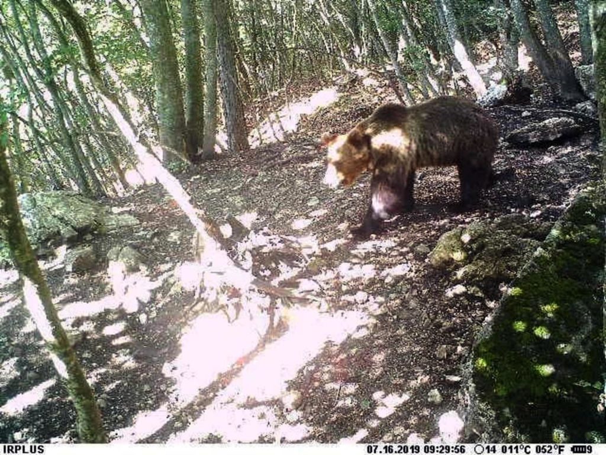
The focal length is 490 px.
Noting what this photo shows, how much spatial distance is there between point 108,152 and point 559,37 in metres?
11.0

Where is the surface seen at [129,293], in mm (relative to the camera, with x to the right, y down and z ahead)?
(-2192, 835, 6242)

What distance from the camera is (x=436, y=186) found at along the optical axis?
705 centimetres

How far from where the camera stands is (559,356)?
298 centimetres

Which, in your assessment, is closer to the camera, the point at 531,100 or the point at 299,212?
the point at 299,212

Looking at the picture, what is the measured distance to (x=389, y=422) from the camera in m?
3.66

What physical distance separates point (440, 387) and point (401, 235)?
95.3 inches

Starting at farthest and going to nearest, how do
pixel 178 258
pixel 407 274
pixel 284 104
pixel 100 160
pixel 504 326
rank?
1. pixel 100 160
2. pixel 284 104
3. pixel 178 258
4. pixel 407 274
5. pixel 504 326

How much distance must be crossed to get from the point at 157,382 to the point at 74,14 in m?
3.58

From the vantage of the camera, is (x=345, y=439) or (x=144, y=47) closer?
(x=345, y=439)

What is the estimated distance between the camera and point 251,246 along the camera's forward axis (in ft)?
18.8

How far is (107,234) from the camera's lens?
7453 millimetres

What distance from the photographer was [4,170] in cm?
310

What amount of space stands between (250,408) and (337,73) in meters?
15.3

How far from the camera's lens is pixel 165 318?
578cm

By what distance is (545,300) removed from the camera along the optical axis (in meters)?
3.32

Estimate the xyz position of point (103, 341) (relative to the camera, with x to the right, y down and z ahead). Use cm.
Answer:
(-229, 130, 564)

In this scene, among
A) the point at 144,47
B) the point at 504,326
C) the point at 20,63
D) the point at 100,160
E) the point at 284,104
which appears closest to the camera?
the point at 504,326

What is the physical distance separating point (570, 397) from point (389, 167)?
3453mm

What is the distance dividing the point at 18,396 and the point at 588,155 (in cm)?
745

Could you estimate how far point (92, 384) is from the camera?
16.5ft

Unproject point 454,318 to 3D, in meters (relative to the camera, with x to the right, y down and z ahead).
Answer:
(1.32, 0.80, 4.32)
